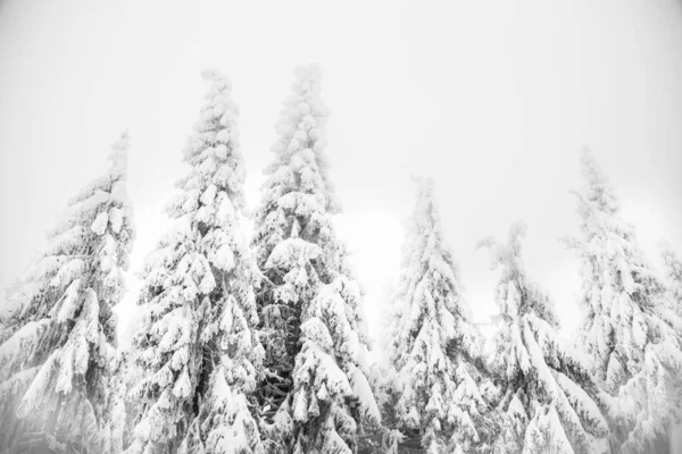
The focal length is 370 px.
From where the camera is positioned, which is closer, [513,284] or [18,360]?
[18,360]

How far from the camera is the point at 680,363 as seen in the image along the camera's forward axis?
1398cm

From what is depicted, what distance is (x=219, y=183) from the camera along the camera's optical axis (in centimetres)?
1205

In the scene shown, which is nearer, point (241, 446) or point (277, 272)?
point (241, 446)

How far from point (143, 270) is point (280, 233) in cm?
451

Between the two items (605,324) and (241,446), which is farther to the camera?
(605,324)

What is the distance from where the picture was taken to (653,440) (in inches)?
550

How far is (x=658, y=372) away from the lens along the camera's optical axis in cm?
1401

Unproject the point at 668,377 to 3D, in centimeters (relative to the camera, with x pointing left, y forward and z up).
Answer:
(-1289, 1435, -592)

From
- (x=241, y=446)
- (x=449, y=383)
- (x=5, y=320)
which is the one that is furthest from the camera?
(x=449, y=383)

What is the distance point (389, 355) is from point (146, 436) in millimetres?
12337

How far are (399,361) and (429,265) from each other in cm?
447

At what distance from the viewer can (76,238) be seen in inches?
474

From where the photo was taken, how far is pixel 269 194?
45.6 ft

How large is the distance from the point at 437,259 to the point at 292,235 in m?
6.72

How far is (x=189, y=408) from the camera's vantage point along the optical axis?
1043 centimetres

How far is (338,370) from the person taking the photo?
36.1 feet

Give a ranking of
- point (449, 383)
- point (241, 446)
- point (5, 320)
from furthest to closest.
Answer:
1. point (449, 383)
2. point (5, 320)
3. point (241, 446)

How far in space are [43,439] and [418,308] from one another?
1310 centimetres

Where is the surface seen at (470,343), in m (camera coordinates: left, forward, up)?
(-5.13, 14.52, -4.63)

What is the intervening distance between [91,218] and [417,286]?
41.5 feet

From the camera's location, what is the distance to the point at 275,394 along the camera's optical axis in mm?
12812

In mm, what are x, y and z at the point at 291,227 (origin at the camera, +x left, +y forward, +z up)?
(1850, 13664, -21)
